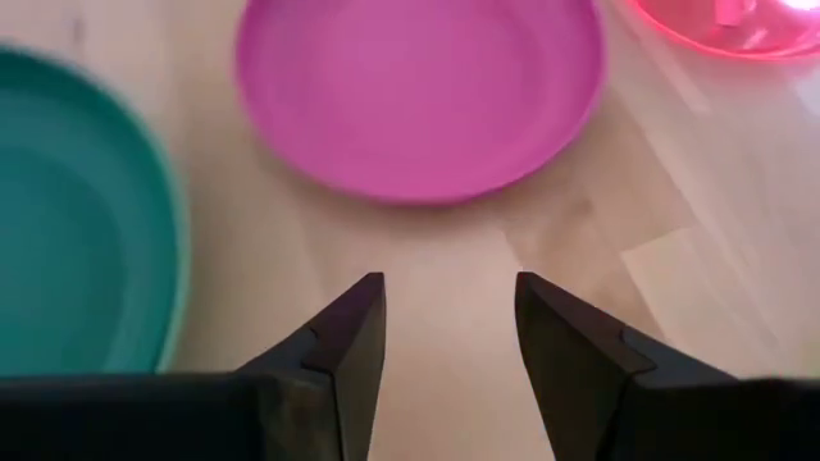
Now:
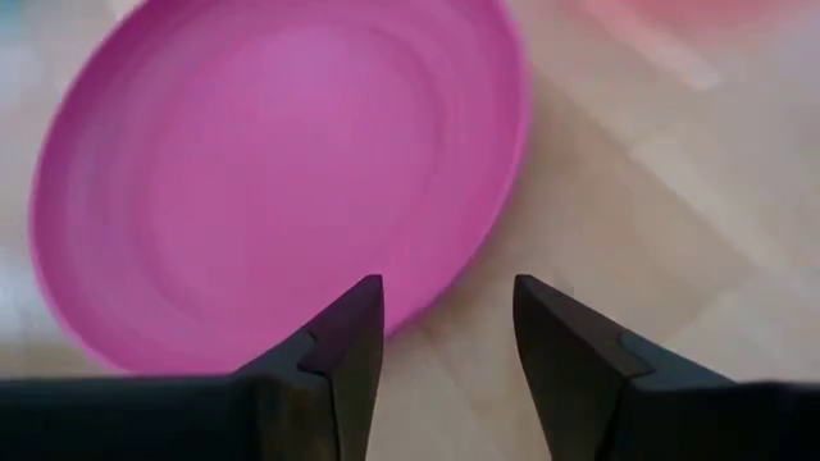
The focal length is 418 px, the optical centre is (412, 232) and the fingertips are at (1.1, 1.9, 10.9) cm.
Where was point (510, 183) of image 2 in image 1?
[566, 143]
